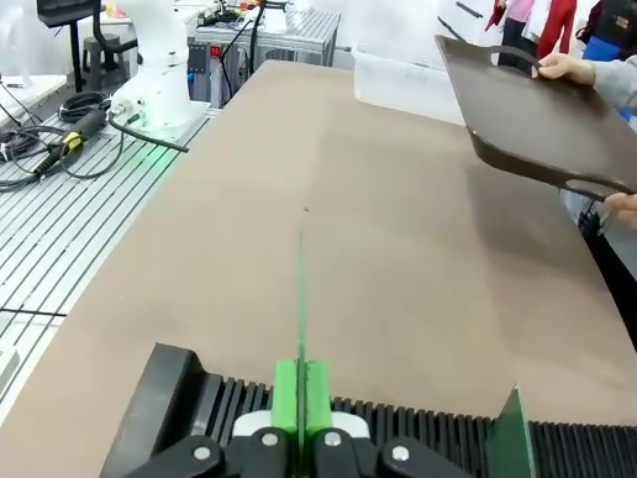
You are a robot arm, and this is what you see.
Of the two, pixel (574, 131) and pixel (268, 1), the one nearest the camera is pixel (574, 131).
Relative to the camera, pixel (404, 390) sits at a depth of 341 millimetres.
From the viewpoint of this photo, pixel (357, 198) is 562 millimetres away.
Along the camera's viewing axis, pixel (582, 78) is 605 millimetres out.
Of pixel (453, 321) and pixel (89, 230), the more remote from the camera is pixel (89, 230).
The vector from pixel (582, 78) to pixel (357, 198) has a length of 444 millimetres.
